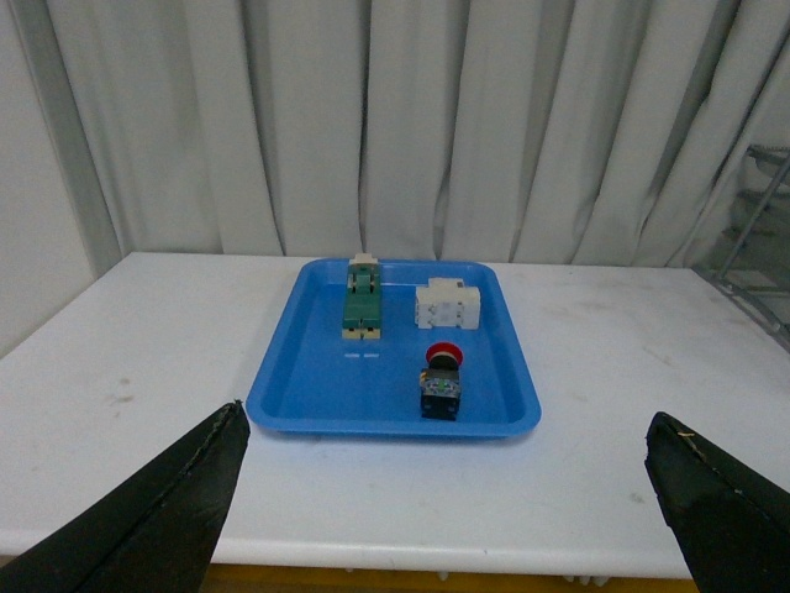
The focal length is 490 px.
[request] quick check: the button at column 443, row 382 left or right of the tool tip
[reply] Right, I think.
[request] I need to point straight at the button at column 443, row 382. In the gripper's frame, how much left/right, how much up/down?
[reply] It's 1.5 in right and 8.7 in down.
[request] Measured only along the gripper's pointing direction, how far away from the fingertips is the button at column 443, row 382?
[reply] 11.1 in in the pointing direction.
